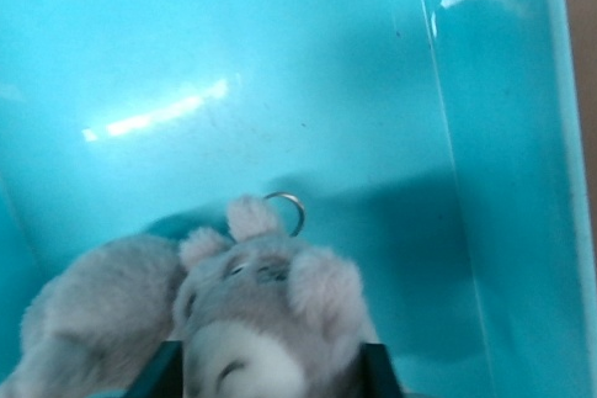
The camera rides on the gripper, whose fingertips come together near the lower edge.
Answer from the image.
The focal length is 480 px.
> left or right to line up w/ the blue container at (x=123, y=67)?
left
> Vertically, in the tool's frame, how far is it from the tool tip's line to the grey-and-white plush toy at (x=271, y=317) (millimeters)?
29 up
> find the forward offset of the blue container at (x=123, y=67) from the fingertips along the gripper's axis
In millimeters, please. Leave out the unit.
69
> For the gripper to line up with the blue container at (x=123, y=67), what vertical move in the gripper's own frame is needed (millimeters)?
120 up
